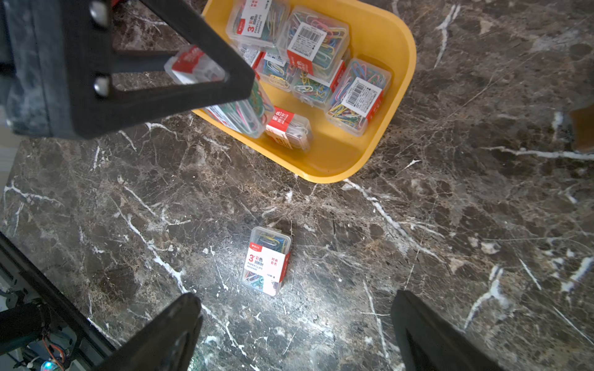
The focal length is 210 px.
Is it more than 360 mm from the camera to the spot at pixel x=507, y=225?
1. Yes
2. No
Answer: 2. No
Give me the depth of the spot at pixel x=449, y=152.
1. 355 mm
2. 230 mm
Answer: 2. 230 mm
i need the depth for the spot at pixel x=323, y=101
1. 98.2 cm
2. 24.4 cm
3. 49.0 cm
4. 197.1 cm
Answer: 2. 24.4 cm
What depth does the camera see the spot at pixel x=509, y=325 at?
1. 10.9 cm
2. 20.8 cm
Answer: 2. 20.8 cm
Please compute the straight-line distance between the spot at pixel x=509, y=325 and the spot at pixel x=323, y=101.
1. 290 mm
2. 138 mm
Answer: 1. 290 mm
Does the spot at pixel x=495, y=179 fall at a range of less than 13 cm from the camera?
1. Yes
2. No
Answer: 2. No
